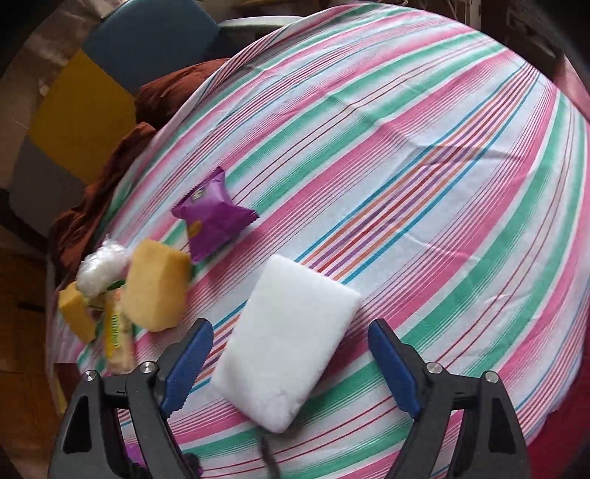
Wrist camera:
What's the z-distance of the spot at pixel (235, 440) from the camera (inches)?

4.9

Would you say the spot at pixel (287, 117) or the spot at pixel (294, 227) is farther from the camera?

spot at pixel (287, 117)

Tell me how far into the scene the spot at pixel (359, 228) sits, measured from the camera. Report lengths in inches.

5.3

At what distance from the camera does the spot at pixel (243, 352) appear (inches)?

4.7

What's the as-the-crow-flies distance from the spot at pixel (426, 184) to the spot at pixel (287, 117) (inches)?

5.3

